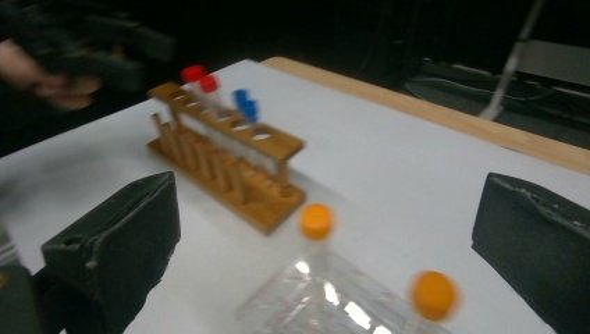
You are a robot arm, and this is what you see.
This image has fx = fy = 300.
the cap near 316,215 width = 18 mm
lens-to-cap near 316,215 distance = 180 mm
